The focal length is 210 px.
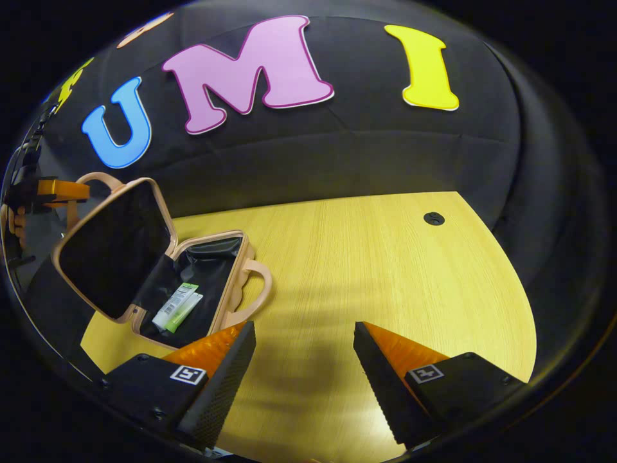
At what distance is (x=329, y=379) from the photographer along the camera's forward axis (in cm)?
23.3

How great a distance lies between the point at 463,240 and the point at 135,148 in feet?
3.05

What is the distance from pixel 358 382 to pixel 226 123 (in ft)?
2.10

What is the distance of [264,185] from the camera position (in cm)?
56.9

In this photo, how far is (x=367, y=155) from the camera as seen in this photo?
1.573 ft

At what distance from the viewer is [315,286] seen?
387 mm

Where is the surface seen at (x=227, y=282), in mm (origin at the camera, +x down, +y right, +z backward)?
(104, -144, -340)

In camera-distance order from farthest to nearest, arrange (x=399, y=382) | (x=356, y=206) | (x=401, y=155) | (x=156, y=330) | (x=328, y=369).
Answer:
(x=356, y=206) → (x=401, y=155) → (x=156, y=330) → (x=328, y=369) → (x=399, y=382)

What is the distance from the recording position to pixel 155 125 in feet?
1.23

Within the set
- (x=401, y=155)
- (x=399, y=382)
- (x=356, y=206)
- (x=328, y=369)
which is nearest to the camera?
(x=399, y=382)

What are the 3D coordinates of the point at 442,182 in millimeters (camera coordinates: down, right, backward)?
(-169, 407, -516)

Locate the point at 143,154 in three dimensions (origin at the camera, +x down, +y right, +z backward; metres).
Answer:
(-0.272, -0.493, -0.430)

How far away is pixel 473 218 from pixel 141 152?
0.98m

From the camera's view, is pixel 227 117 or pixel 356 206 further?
pixel 356 206

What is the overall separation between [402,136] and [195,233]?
712 millimetres

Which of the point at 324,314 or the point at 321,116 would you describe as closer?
the point at 324,314

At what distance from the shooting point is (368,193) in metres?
0.58

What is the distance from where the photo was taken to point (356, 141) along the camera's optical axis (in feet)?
1.47

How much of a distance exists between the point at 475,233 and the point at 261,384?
0.58 m

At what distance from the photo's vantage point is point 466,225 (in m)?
0.42

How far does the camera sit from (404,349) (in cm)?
9.2

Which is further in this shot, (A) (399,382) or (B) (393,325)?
(B) (393,325)

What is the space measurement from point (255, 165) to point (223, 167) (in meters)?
0.09
